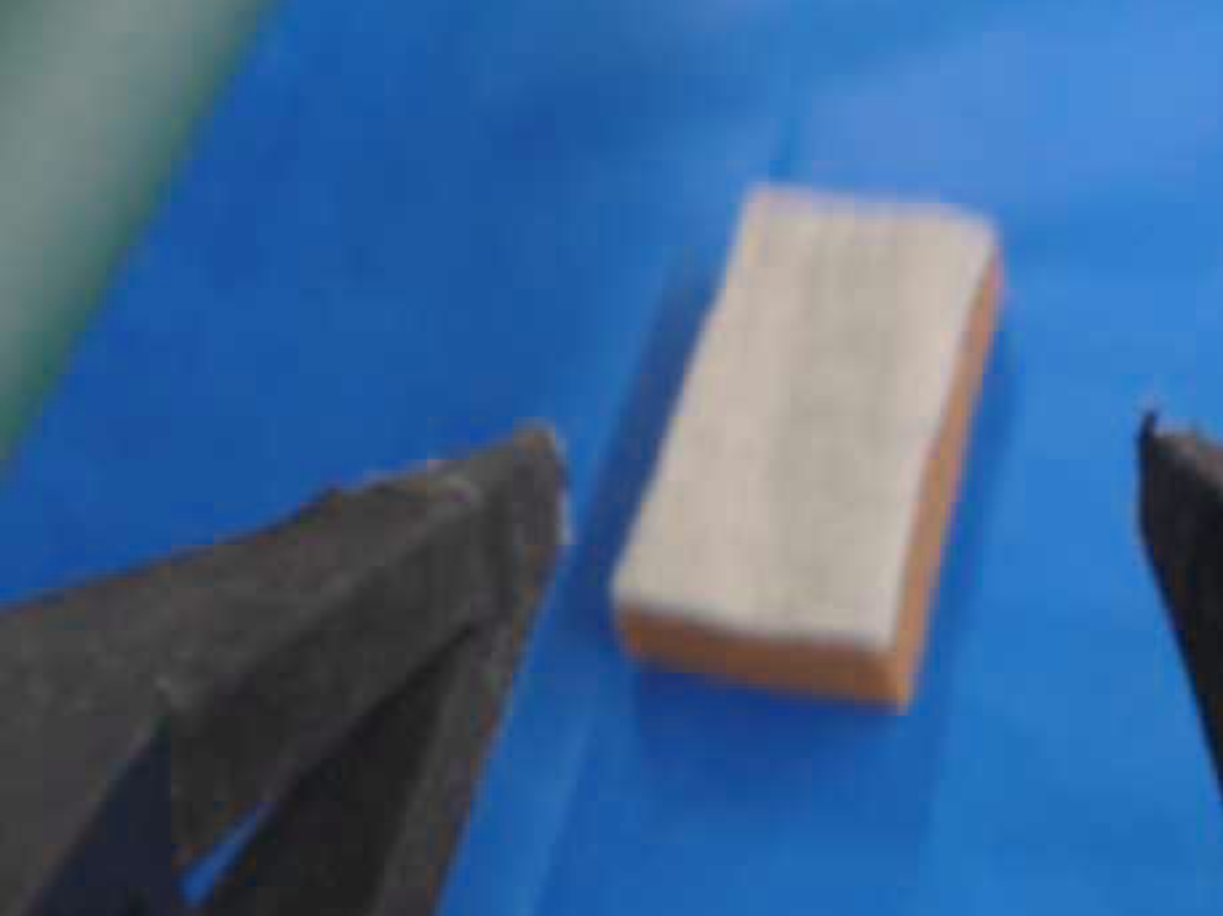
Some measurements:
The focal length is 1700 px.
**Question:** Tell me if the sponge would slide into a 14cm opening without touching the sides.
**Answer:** yes

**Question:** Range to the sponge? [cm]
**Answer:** 33.4cm

